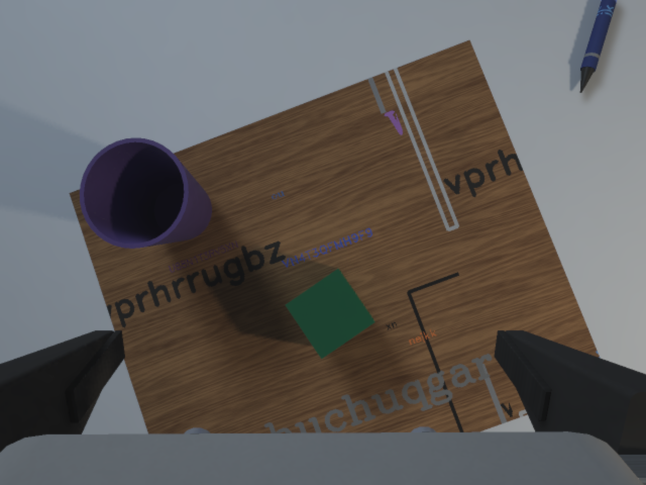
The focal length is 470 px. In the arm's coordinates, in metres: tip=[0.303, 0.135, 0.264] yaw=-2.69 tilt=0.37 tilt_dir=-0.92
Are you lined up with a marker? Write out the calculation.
Marker: at (597, 40)
Where the gripper would land: (334, 297)
Gap right in the picture ~ 0.212 m
Gap up in the picture ~ 0.206 m
Picture right, in the arm's axes = (cos(yaw), sin(yaw)) = (cos(-2.69), sin(-2.69)) = (-0.900, -0.436)
Picture up, in the arm's axes = (-sin(yaw), cos(yaw)) = (0.436, -0.900)
Move = gap right * picture right + gap up * picture up = 0.212 * (-0.900, -0.436) + 0.206 * (0.436, -0.900) = (-0.101, -0.278) m
New position = tip + move = (0.303, 0.135) + (-0.101, -0.278) = (0.202, -0.143) m
Length of the move = sqrt((-0.101)**2 + (-0.278)**2) = 0.296 m
Lined up (within 0.02 m)? 0.296 >= 0.02, so no
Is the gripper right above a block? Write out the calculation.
Block: at (330, 313)
Where the gripper would land: (334, 297)
Gap right in the picture ~ -0.003 m
Gap up in the picture ~ -0.012 m
Picture right, in the arm's axes = (cos(yaw), sin(yaw)) = (cos(-2.69), sin(-2.69)) = (-0.900, -0.436)
Picture up, in the arm's axes = (-sin(yaw), cos(yaw)) = (0.436, -0.900)
Move = gap right * picture right + gap up * picture up = -0.003 * (-0.900, -0.436) + (-0.012) * (0.436, -0.900) = (-0.003, 0.012) m
New position = tip + move = (0.303, 0.135) + (-0.003, 0.012) = (0.300, 0.147) m
Length of the move = sqrt((-0.003)**2 + 0.012**2) = 0.012 m
Lined up (within 0.02 m)? 0.012 < 0.02, so yes
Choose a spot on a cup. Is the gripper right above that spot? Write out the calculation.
Cup: at (142, 196)
Where the gripper would land: (334, 297)
Gap right in the picture ~ -0.157 m
Gap up in the picture ~ 0.080 m
Picture right, in the arm's axes = (cos(yaw), sin(yaw)) = (cos(-2.69), sin(-2.69)) = (-0.900, -0.436)
Picture up, in the arm's axes = (-sin(yaw), cos(yaw)) = (0.436, -0.900)
Move = gap right * picture right + gap up * picture up = -0.157 * (-0.900, -0.436) + 0.080 * (0.436, -0.900) = (0.176, -0.004) m
New position = tip + move = (0.303, 0.135) + (0.176, -0.004) = (0.479, 0.131) m
Length of the move = sqrt(0.176**2 + (-0.004)**2) = 0.176 m
Lined up (within 0.02 m)? 0.176 >= 0.02, so no
